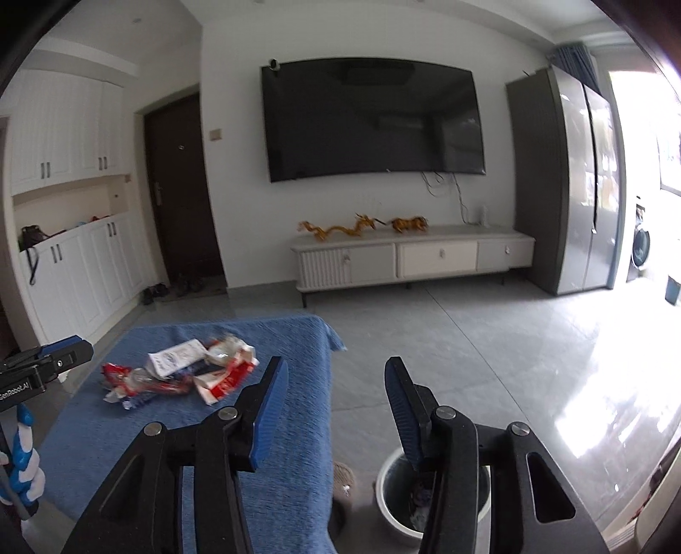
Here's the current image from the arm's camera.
Input: Depth to the surface at (558, 240), please.
Output: 1.33 meters
Input: Depth to the surface at (522, 373), please.
Output: 0.92 meters
Input: Depth to the surface at (161, 262), please.
Output: 2.31 meters
Input: Depth to the surface at (496, 246), please.
Output: 1.59 meters
Input: Depth to the surface at (232, 188), please.
Output: 1.61 meters
Input: Depth to the surface at (508, 359), please.
Output: 1.02 meters
